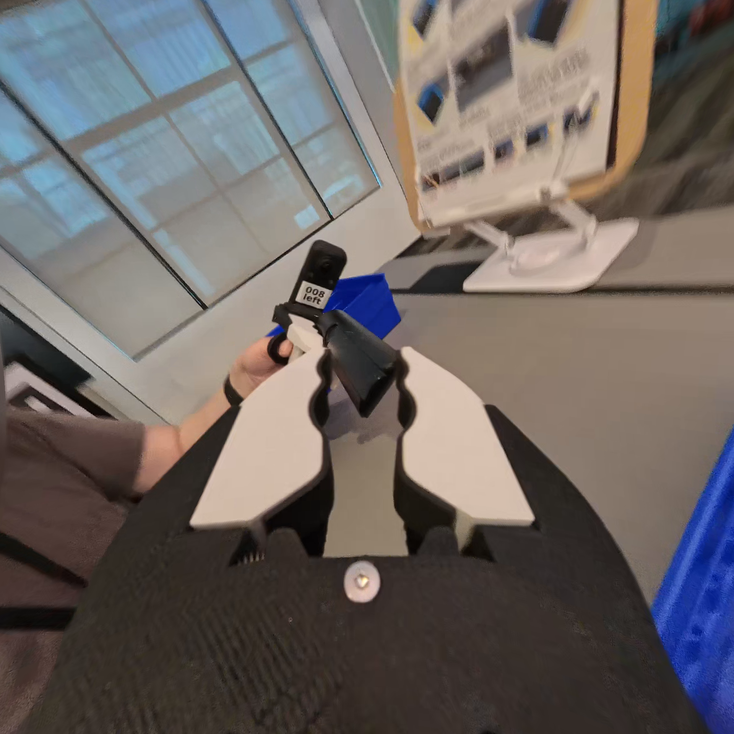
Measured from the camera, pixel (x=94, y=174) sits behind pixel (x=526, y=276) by 1.76 metres.
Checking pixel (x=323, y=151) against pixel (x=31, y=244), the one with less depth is pixel (x=31, y=244).
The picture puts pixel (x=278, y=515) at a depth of 0.06 metres.
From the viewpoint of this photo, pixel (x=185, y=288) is 2.65 metres away.
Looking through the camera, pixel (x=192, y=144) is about 2.51 metres away.
